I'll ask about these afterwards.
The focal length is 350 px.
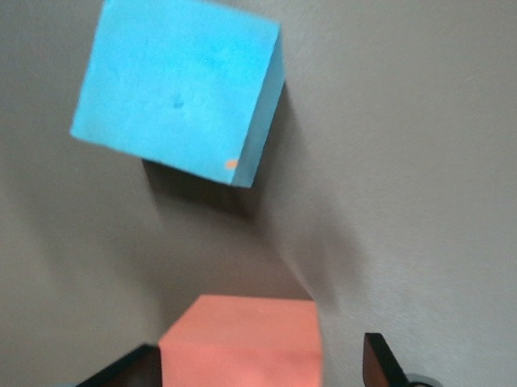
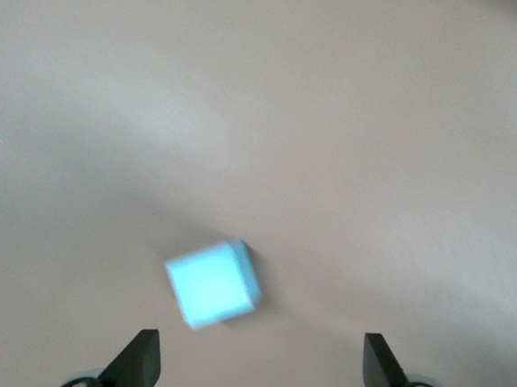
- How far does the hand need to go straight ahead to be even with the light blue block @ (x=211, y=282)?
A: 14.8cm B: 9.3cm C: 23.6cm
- A
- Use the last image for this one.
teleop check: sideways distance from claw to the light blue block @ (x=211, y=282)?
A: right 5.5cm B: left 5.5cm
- B
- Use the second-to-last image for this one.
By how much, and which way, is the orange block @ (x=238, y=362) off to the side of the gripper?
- left 0.6cm
